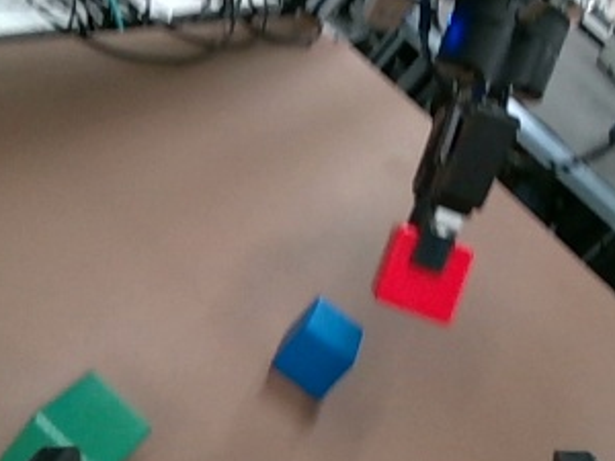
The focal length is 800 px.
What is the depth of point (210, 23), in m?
1.081
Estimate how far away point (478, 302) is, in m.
0.959
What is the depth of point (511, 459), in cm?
74.8
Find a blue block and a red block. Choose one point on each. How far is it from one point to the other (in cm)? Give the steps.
Blue block: pixel (320, 349), depth ~ 60.8 cm
Red block: pixel (408, 287), depth ~ 54.2 cm
Gap in the image plane ~ 8.6 cm
Depth gap = 60.8 - 54.2 = 6.6 cm
Total distance = sqrt(gap in the image plane**2 + depth gap**2) = sqrt(8.6**2 + 6.6**2) = 10.8 cm
